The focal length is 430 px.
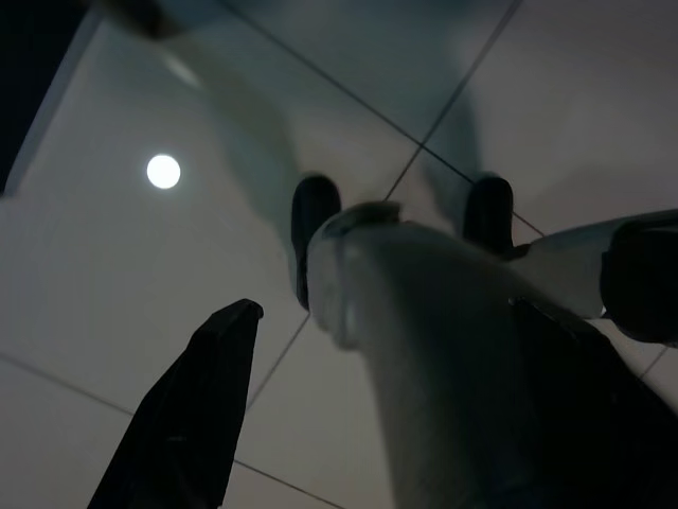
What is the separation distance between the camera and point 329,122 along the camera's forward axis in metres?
0.577

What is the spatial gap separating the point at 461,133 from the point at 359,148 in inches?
5.64

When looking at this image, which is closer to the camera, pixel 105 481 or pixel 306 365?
pixel 105 481

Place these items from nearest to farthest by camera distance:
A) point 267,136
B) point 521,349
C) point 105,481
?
point 105,481 < point 521,349 < point 267,136

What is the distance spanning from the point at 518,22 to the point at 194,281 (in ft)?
1.857

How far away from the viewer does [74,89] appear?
1.731 feet

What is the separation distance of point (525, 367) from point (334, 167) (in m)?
0.514

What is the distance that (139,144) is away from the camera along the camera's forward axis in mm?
555

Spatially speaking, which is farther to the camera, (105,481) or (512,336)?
(512,336)

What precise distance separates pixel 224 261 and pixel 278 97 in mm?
233

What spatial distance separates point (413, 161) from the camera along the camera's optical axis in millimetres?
596

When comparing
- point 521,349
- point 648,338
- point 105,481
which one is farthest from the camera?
point 648,338

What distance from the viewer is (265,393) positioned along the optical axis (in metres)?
0.652

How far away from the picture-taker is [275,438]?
67.1 cm

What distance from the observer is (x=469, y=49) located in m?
0.575

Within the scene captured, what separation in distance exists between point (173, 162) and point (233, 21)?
0.192 meters

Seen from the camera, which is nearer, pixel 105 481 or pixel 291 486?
pixel 105 481

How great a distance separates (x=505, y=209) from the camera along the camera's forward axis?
0.583 meters

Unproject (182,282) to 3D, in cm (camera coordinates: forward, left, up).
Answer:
(60.0, 22.4, -4.0)

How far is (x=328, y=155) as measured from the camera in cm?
58.7

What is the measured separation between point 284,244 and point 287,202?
59mm

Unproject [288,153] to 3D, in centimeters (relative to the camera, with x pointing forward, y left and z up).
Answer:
(57.7, 7.3, 13.4)

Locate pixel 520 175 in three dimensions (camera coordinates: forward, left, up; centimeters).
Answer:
(62.5, -25.8, 11.4)
